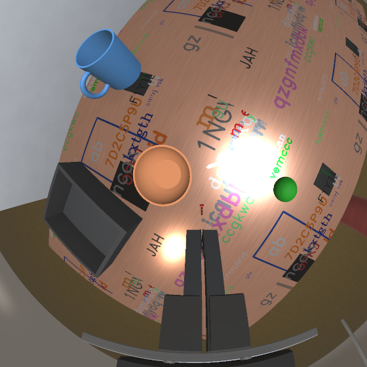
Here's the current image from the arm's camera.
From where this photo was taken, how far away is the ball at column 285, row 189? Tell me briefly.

209 millimeters from the camera.

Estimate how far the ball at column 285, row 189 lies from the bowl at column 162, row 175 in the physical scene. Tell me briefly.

roughly 194 millimeters

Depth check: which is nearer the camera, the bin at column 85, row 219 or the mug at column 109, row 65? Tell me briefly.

The mug is the nearer one.

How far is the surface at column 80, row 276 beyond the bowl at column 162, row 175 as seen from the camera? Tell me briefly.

1273 millimeters farther.

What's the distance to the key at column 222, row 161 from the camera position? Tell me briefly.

About 253 millimeters.

